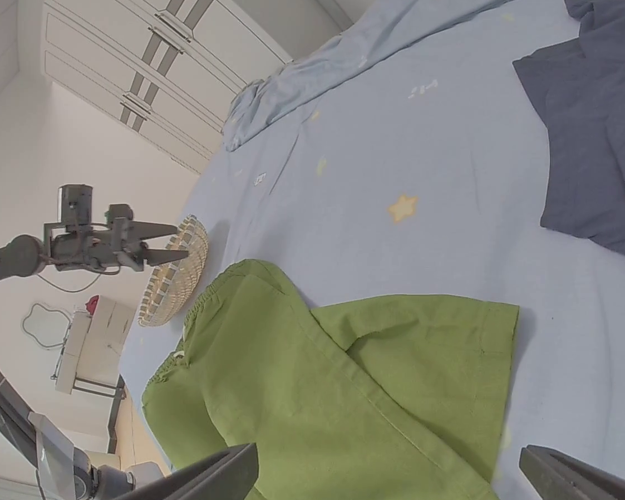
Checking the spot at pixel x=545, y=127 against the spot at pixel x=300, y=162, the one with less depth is the spot at pixel x=545, y=127.
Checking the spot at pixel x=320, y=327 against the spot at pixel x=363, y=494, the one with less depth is the spot at pixel x=363, y=494.
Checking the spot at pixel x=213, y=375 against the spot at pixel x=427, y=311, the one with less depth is the spot at pixel x=427, y=311.
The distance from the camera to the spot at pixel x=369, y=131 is 434 millimeters.
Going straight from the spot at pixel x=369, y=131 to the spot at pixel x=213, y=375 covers 394 millimeters.
